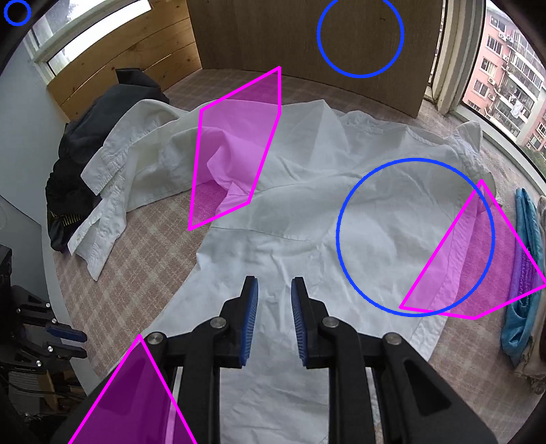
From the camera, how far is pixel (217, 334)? Approx. 2.7 in.
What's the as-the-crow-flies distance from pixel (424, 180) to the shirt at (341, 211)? Approx. 3.8 in.
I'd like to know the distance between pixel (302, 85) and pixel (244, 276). Approx. 12.3 in.
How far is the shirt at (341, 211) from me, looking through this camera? Approx. 6.7 in.
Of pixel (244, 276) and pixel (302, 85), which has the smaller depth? Pixel (244, 276).
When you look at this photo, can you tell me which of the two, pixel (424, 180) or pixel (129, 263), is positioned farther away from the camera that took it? Pixel (129, 263).
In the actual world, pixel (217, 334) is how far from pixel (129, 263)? Approx. 7.8 in.
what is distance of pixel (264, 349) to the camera Approx. 5.5 in.
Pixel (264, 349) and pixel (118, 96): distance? Approx. 15.3 in.
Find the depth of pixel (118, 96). Approx. 8.3 in.
